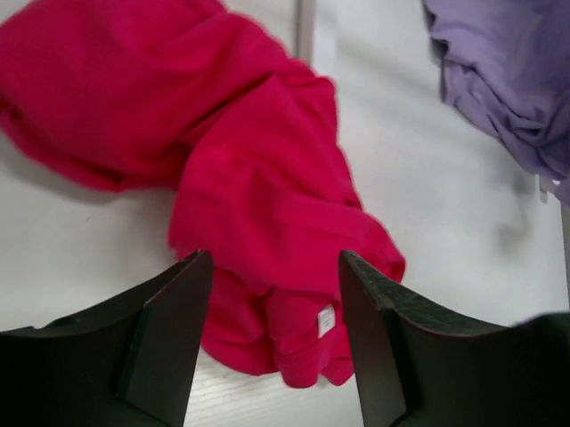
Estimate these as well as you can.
What's the camera depth reading for the surface at x=179, y=18 (millimetres)?
183
Find the depth of the surface at x=534, y=165. Report lengths in millimetres.
558
Tell me the distance between the surface at x=206, y=120 and the surface at x=140, y=84. Report lengths in millimetres.
37
Estimate how far the surface at x=147, y=184 lies from the surface at x=531, y=109 in the physical scene. Report lengths in millimetres.
573
How far does the camera sit from the surface at x=206, y=120 (millimetres)?
191
Would you say the surface at x=306, y=32 is behind the surface at x=147, y=184, depth-wise, from the camera's view?
yes
Quick one: depth of the surface at x=531, y=109 (millimetres)?
526
The surface at x=179, y=18 to the surface at x=534, y=165, how far (millimetres)?
592
